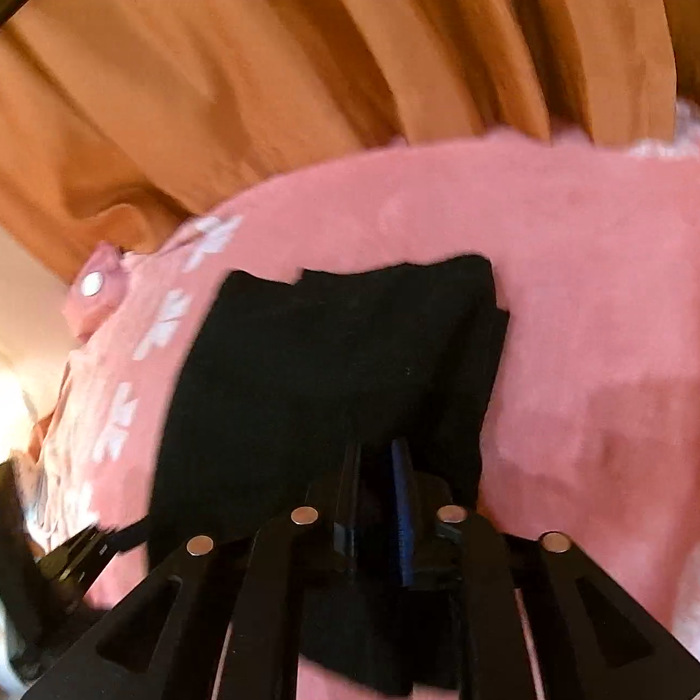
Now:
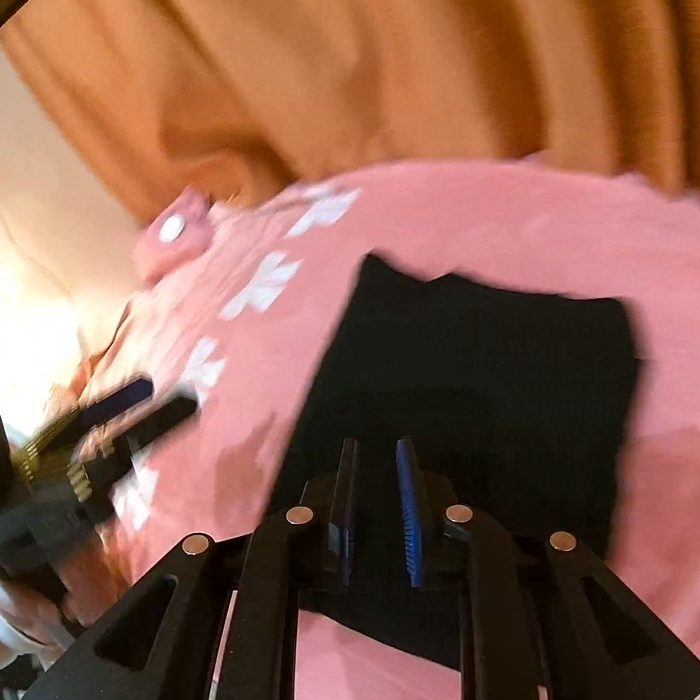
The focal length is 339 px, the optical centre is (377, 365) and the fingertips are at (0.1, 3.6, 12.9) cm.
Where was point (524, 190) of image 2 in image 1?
[384, 173]
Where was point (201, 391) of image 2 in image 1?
[121, 433]
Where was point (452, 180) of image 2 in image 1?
[320, 182]
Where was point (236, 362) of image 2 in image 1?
[145, 400]
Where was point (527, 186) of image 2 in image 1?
[388, 169]
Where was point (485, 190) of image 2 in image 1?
[349, 183]
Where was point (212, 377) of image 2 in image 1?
[128, 418]
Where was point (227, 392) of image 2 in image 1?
[140, 430]
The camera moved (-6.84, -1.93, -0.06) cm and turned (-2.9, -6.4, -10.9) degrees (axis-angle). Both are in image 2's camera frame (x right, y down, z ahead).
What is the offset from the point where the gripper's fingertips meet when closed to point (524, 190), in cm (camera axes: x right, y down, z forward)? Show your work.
In image 1: (384, 173)
Lens distortion: too large to triangulate
Estimated depth ≈ 23.5 cm
Right of the camera ≈ 12.2 cm
Down from the camera ≈ -14.6 cm
Offset = (right, down, depth) − fingertips = (12.2, -14.6, 23.5) − (0.1, 3.6, 12.9) = (12.1, -18.2, 10.6) cm
Between the fingers? no
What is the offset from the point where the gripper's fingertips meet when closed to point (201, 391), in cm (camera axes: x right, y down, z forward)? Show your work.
In image 1: (121, 433)
Lens distortion: too large to triangulate
Estimated depth ≈ 32.0 cm
Right of the camera ≈ -18.4 cm
Down from the camera ≈ 2.7 cm
Offset = (right, down, depth) − fingertips = (-18.4, 2.7, 32.0) − (0.1, 3.6, 12.9) = (-18.5, -0.9, 19.1) cm
Between the fingers? no
